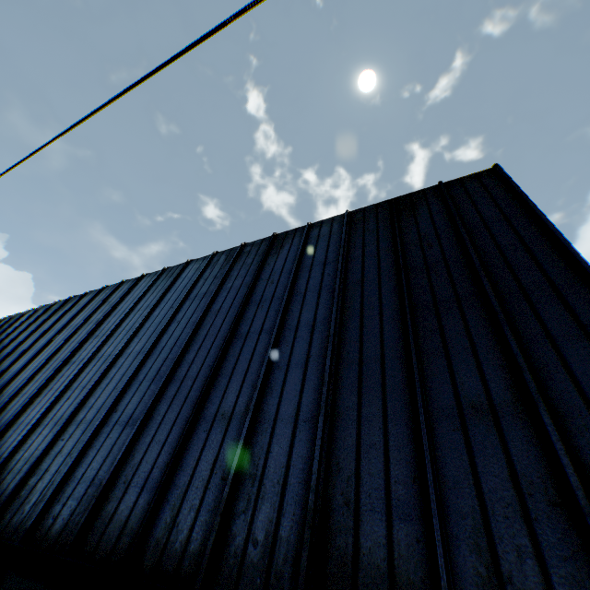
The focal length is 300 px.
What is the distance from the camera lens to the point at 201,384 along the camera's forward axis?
6.76 meters

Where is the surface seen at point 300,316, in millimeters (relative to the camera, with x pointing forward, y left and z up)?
(7109, -122, -522)

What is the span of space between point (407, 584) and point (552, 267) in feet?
17.5

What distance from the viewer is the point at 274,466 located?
465cm

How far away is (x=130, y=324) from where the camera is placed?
35.3ft

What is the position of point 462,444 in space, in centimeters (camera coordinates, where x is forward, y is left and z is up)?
(384, -218, -195)

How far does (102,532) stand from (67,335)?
10.1m

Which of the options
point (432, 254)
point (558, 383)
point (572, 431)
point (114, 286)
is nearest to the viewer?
point (572, 431)

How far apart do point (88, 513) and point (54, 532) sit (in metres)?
0.85

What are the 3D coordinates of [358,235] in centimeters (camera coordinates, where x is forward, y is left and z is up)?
(877, -188, 177)

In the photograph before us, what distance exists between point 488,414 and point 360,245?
5320 mm

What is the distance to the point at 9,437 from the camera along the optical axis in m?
8.47

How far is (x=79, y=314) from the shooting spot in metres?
13.8

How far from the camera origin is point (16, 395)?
1022 cm

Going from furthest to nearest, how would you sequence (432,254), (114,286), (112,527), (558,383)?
1. (114,286)
2. (432,254)
3. (112,527)
4. (558,383)

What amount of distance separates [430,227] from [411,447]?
5553 millimetres

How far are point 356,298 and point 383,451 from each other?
337 centimetres

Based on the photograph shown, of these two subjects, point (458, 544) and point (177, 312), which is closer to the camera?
point (458, 544)

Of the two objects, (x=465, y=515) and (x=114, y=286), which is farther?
(x=114, y=286)

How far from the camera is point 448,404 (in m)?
4.27

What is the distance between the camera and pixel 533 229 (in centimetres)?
609

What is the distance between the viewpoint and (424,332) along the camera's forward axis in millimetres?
5336

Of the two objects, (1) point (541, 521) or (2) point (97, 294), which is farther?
(2) point (97, 294)
